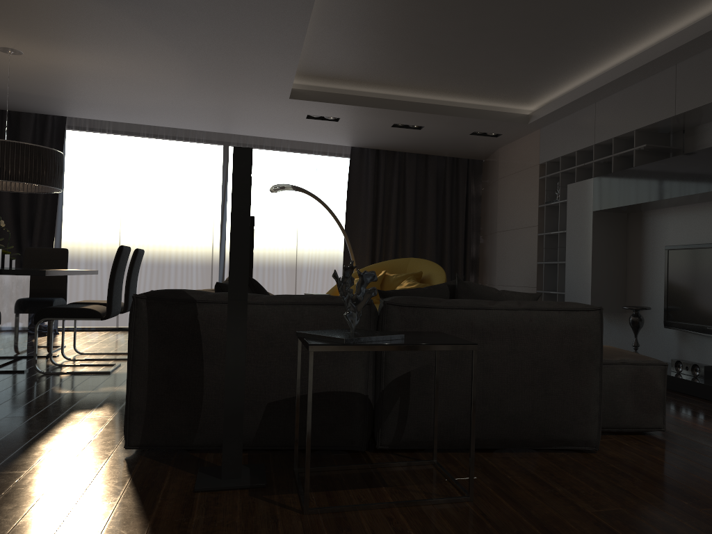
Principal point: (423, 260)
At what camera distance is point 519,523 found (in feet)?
6.55

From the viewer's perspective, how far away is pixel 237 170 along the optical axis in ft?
7.59

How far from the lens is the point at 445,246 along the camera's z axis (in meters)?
8.85

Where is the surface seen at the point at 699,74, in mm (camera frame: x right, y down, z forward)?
(2035, -1374, 4498)

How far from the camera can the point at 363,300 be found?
2.32 m

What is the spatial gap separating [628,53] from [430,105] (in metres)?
2.13

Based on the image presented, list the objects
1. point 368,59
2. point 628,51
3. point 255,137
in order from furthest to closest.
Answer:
1. point 255,137
2. point 368,59
3. point 628,51

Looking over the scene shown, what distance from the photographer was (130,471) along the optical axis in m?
2.40

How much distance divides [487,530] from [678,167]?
3619 mm

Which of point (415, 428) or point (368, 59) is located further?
point (368, 59)

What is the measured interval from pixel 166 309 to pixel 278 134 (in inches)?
210

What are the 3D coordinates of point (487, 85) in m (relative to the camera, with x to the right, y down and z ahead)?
(0.64, -1.73, 6.04)

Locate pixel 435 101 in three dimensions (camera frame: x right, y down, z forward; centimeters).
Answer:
(13, -171, 658)

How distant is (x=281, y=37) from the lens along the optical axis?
175 inches

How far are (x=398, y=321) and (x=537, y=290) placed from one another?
4369 mm

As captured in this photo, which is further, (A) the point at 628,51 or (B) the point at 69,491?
(A) the point at 628,51

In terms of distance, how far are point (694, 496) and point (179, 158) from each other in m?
7.25

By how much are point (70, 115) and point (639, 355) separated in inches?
263

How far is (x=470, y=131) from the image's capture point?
718 centimetres

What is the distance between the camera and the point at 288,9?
397cm

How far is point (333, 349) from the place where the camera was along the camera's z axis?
205 centimetres

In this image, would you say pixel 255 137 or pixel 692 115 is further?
pixel 255 137

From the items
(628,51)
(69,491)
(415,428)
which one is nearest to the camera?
(69,491)
